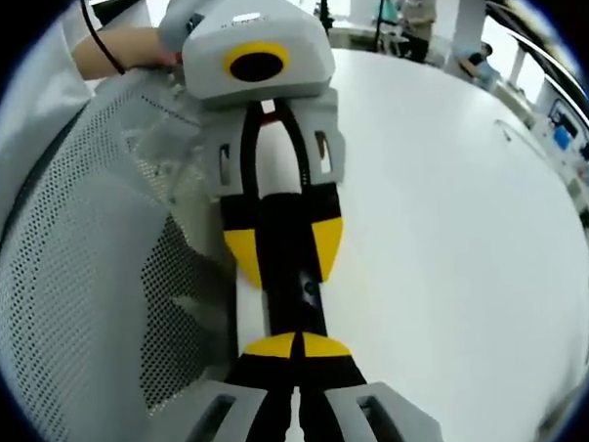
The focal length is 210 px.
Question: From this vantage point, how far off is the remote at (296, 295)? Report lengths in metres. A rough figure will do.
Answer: around 0.13 m

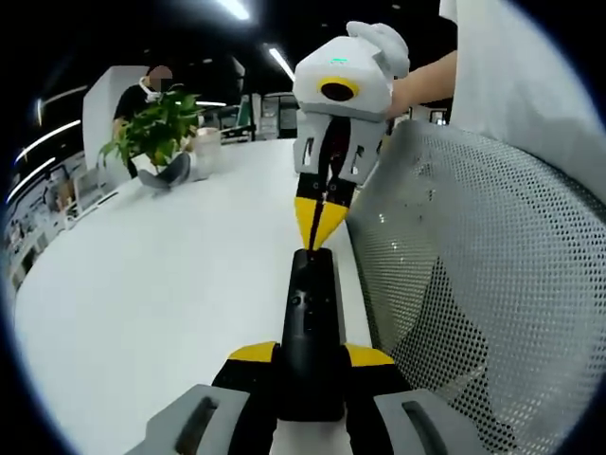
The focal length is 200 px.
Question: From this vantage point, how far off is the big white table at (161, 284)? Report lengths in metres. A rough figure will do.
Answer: around 0.17 m

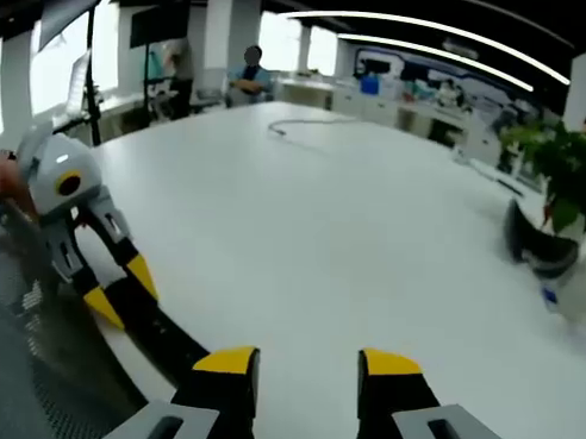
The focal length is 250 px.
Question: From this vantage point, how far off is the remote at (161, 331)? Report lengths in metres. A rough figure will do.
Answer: around 0.18 m

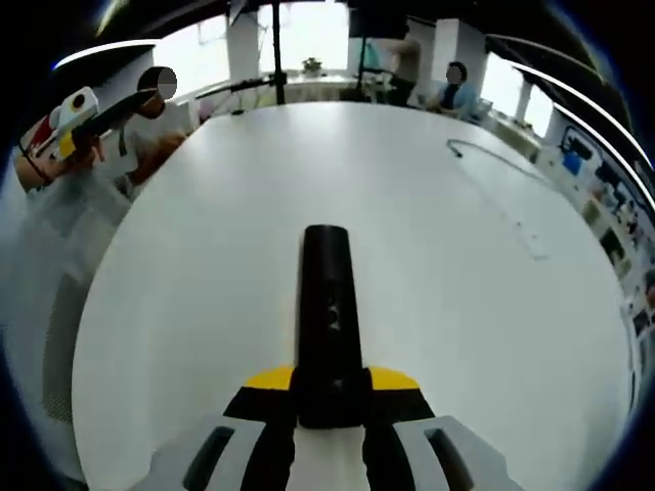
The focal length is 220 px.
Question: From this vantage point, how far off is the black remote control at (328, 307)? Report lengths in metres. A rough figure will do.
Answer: around 0.13 m

